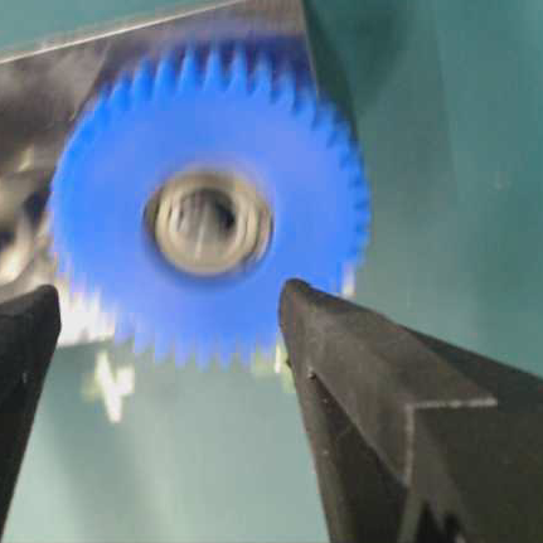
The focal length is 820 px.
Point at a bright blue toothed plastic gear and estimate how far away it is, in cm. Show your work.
Pixel: (190, 108)
Edges: (93, 293), (329, 104)
Size in pixels = √((329 - 93)² + (293 - 104)²) = 302 px
Physical size ≈ 7.9 cm
Depth = focal length · physical size / size in pixels = 820 · 7.9 / 302 = 21.5 cm
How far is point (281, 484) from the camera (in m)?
0.334
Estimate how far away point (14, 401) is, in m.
0.134
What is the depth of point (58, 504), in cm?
35.3
